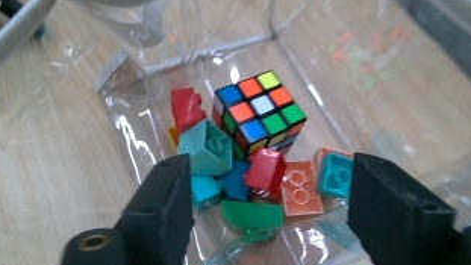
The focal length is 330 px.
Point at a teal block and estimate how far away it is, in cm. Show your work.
Pixel: (205, 143)
Opposite edges: (192, 128), (222, 174)
Size in the image = √((222 - 192)² + (174 - 128)²) = 55 px
True size ≈ 4.2 cm
Depth = focal length · true size / size in the image = 330 · 4.2 / 55 = 25.2 cm
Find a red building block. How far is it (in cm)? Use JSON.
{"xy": [264, 174], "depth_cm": 24.5}
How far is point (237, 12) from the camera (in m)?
0.379
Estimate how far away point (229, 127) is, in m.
0.268
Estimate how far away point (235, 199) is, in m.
0.257
